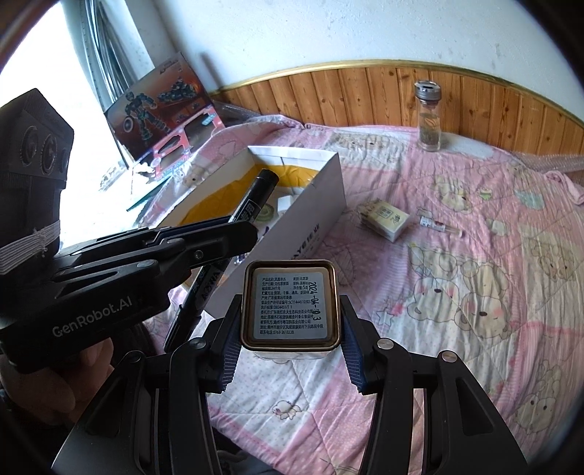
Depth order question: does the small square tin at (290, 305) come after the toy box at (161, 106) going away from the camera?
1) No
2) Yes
1
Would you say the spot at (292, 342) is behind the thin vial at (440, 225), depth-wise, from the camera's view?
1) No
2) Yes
1
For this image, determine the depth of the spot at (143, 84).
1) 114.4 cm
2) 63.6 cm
2
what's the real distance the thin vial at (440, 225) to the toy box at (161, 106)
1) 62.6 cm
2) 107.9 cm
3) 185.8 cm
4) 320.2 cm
2
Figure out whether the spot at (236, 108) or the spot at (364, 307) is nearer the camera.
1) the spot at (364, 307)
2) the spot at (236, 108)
1
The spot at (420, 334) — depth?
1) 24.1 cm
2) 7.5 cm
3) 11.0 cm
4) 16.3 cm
1
